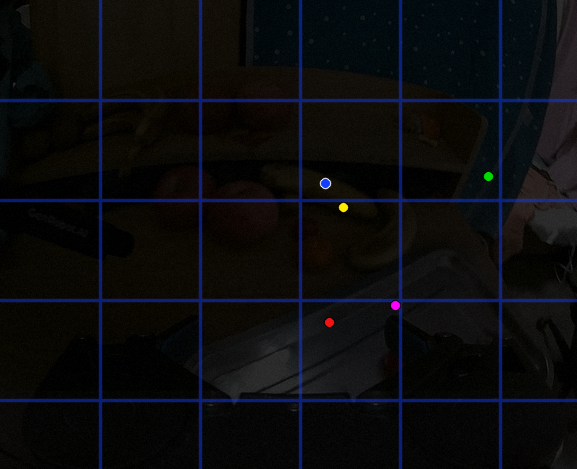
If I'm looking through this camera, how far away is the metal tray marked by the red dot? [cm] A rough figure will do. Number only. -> 22
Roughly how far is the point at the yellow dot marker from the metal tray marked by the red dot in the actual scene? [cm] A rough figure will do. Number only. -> 14
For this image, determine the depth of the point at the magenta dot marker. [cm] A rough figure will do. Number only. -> 23
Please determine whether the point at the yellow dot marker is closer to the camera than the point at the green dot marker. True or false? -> true
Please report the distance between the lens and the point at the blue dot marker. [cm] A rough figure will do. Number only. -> 30
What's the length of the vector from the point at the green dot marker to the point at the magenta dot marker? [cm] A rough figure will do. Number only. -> 35
